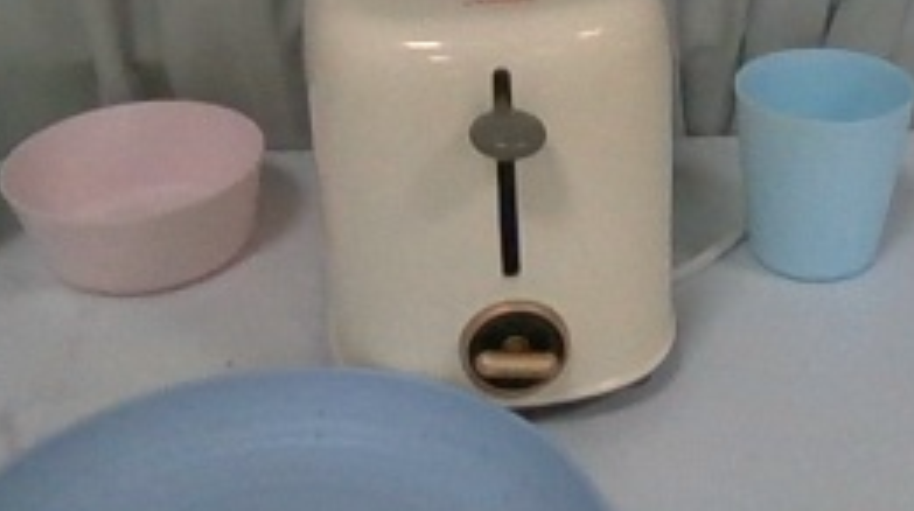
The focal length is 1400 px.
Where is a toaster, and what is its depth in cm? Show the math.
Location: (492, 117)
Endpoints: (314, 132), (671, 127)
Span in the image = √((671 − 314)² + (132 − 127)²) = 357 px
Actual span ≈ 12.6 cm
Depth = focal length × actual span / span in the image = 1400 × 12.6 / 357 = 49.4 cm
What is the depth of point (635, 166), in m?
0.496
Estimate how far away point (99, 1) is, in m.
0.663
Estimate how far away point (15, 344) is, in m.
0.593
